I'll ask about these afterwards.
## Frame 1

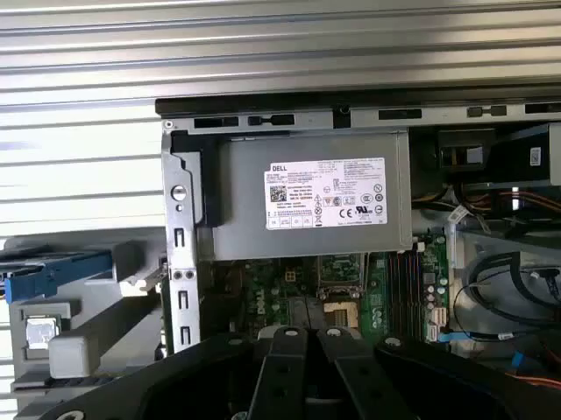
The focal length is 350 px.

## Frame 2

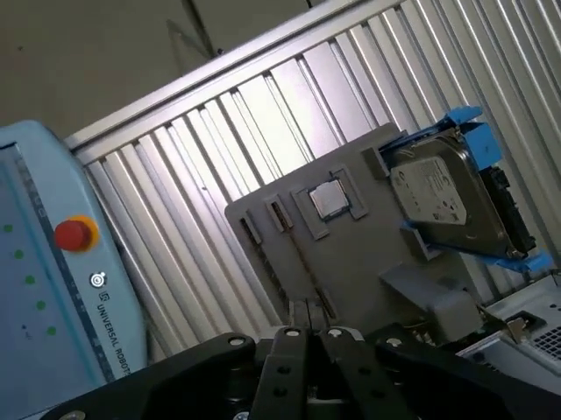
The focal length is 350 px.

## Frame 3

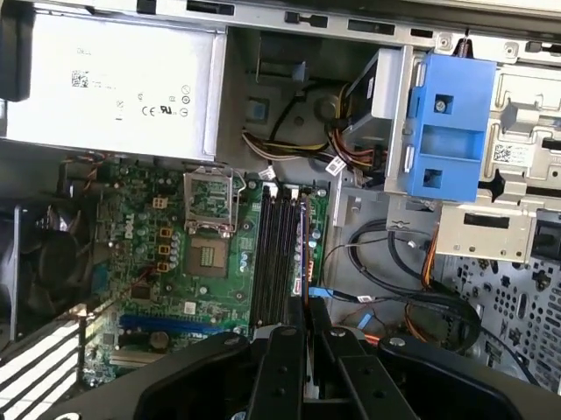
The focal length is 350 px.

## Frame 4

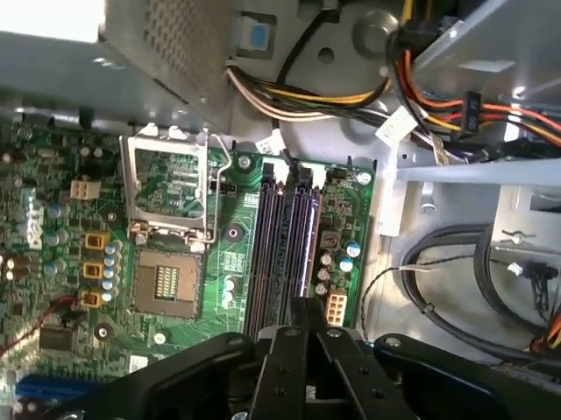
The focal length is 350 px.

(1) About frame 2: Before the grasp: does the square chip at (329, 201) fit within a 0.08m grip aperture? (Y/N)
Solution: Y
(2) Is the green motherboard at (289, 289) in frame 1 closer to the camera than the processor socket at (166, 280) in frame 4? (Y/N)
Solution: N
